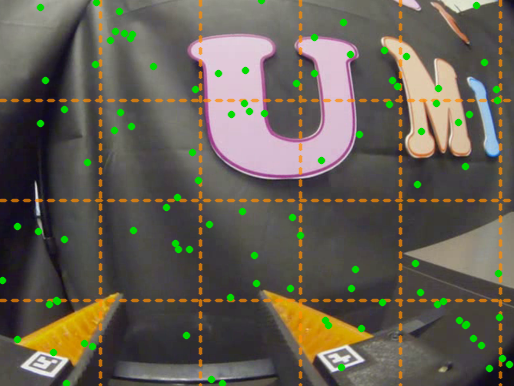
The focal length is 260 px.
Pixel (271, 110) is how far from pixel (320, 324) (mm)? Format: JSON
{"result_mm": 381}
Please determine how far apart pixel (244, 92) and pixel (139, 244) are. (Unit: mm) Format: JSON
{"result_mm": 335}
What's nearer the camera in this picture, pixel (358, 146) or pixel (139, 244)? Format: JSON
{"result": "pixel (139, 244)"}
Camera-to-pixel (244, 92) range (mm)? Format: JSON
{"result_mm": 408}
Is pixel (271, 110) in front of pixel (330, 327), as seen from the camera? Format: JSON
{"result": false}
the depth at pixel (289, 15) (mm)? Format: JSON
{"result_mm": 436}
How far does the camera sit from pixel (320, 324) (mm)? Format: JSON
{"result_mm": 110}
